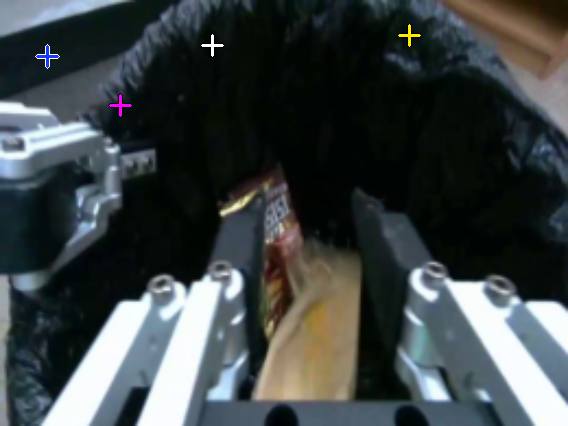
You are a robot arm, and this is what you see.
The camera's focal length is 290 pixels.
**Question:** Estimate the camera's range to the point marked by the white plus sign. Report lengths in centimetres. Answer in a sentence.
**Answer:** It's 18.7 centimetres away.

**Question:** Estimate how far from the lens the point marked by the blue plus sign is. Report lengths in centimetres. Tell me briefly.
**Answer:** About 47.3 centimetres from the camera.

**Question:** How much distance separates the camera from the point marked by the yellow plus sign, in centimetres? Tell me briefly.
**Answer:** Approximately 17.9 centimetres.

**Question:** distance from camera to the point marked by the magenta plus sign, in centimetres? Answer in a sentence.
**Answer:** The point marked by the magenta plus sign sits about 16.1 centimetres away.

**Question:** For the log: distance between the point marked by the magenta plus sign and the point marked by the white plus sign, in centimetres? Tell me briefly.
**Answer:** Around 6.4 centimetres.

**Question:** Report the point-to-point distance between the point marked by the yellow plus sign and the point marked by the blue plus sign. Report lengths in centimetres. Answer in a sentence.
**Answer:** My estimate is 56.7 centimetres.

